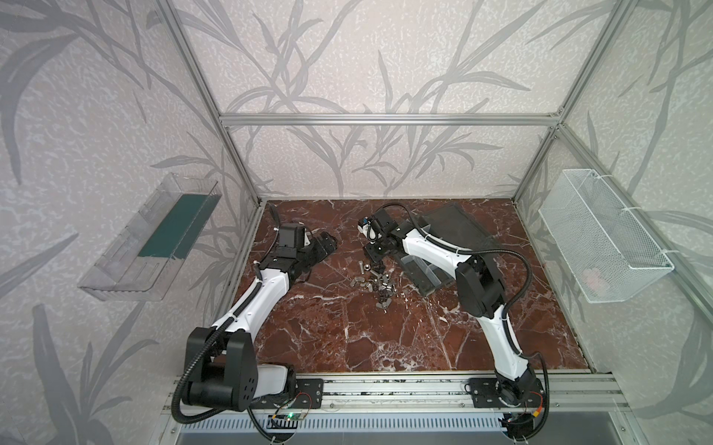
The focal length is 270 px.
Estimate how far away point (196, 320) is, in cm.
87.3
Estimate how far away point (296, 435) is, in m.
0.698
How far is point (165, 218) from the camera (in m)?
0.733
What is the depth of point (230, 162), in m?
1.074
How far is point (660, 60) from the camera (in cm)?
65.2
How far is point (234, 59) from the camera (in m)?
0.832
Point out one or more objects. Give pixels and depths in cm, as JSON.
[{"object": "white wire mesh basket", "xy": [608, 263], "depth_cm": 77.4}, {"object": "aluminium frame crossbar", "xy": [241, 118], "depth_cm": 96.2}, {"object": "aluminium front rail", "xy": [338, 394], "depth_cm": 76.6}]
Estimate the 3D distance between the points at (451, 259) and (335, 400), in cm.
51.2
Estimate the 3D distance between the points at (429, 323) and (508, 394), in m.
0.282
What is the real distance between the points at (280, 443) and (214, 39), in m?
1.116
